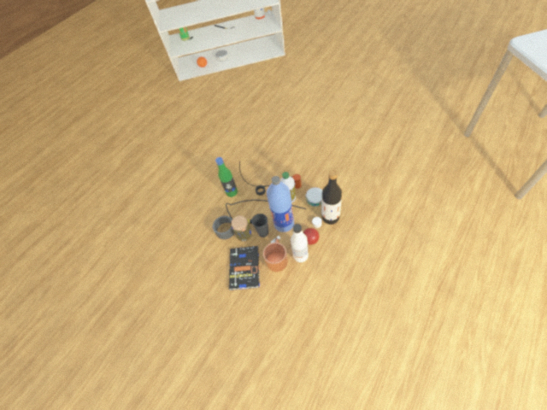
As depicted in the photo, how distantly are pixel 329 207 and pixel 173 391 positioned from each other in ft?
2.79

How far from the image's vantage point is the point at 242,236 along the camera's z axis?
1296 mm

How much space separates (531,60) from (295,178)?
93.5 cm

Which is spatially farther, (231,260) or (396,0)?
(396,0)

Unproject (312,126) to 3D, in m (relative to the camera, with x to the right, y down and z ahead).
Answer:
(0.207, -0.417, 1.673)

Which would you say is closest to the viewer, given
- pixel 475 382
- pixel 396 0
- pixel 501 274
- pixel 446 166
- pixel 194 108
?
pixel 475 382

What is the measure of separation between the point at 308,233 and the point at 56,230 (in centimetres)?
119.9

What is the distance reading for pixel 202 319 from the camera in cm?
117.8

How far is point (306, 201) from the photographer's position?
140.8cm

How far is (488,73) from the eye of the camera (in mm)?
1733

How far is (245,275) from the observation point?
4.069 ft

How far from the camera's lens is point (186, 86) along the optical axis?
6.603 feet

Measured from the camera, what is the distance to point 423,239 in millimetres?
1247

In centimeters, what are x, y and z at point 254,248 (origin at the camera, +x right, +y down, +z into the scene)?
(-8.0, 18.2, 130.0)

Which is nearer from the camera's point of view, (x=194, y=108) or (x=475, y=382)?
(x=475, y=382)

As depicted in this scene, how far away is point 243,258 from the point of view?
1283mm

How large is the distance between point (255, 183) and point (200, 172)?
301 mm

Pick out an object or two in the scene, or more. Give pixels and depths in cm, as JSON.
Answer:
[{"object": "jar", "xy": [241, 228], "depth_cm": 125.3}, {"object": "mug", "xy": [275, 255], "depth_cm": 128.2}, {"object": "bottle", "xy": [280, 205], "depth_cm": 117.1}]
